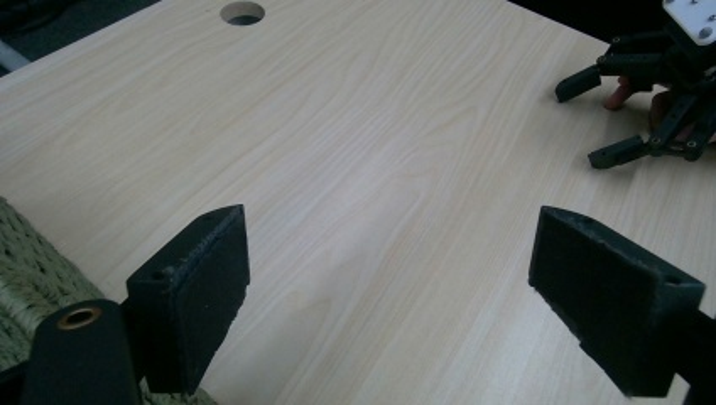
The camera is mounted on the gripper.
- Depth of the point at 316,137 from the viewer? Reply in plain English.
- 0.325 metres.
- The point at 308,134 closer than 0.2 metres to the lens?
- No
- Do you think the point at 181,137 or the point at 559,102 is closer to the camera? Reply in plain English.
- The point at 181,137 is nearer.
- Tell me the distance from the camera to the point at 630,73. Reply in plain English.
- That's 0.336 metres.
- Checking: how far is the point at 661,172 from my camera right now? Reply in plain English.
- I'd say 0.339 metres.
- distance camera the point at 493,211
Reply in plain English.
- That's 0.301 metres.
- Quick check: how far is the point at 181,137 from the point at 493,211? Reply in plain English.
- That's roughly 0.271 metres.
